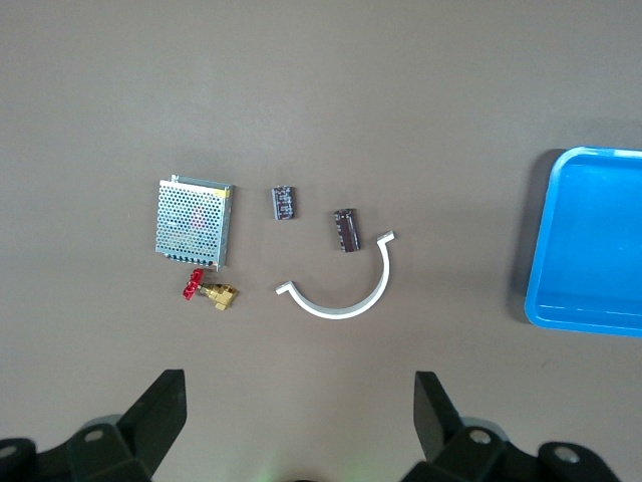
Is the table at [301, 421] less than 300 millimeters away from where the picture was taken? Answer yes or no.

no

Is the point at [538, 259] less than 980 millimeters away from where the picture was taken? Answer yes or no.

yes

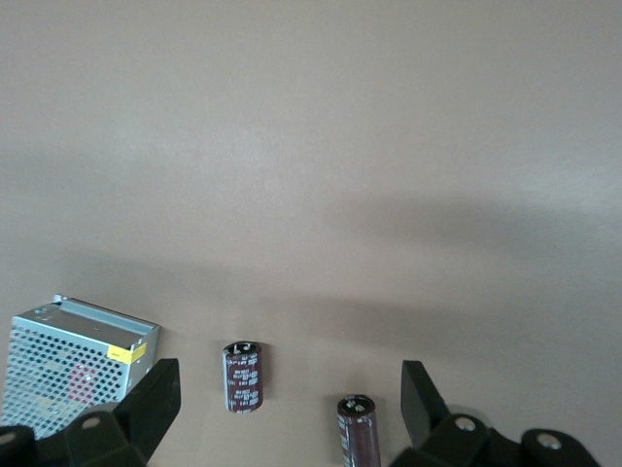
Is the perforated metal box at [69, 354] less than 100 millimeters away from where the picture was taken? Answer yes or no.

no

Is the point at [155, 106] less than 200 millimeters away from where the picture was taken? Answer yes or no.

no

